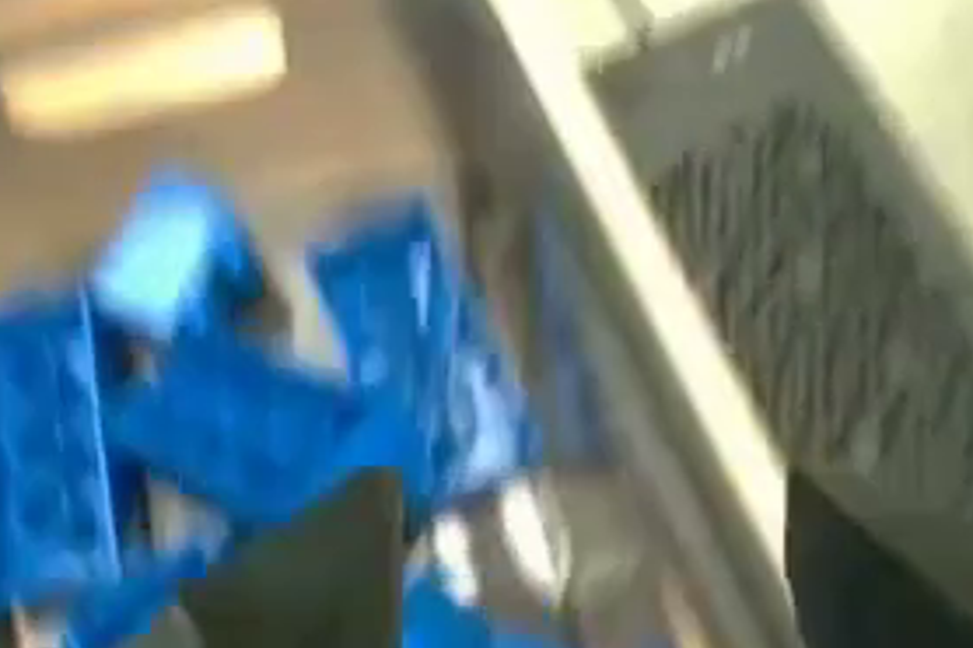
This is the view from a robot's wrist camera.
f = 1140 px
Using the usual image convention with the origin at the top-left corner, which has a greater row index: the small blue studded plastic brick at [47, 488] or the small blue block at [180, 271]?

the small blue studded plastic brick

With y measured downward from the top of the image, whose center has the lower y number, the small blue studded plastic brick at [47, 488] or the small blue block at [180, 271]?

the small blue block

